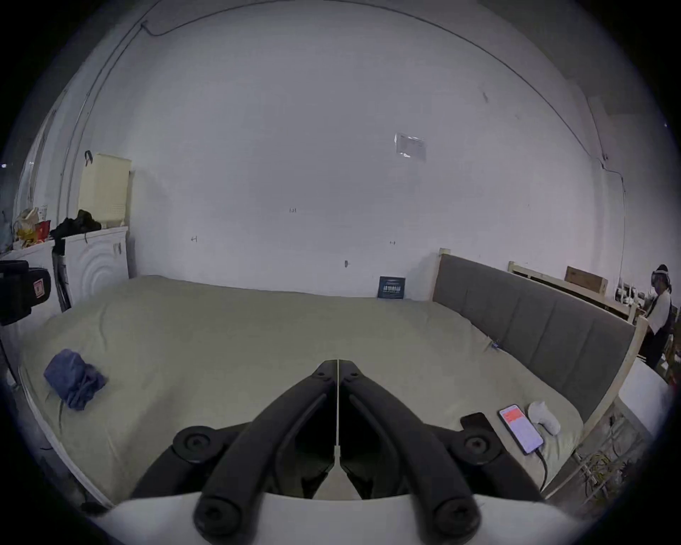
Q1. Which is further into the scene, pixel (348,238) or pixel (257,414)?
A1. pixel (348,238)

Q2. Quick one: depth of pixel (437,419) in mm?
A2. 348

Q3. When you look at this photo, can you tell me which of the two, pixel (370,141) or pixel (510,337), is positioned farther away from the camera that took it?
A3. pixel (370,141)

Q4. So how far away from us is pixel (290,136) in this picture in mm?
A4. 978

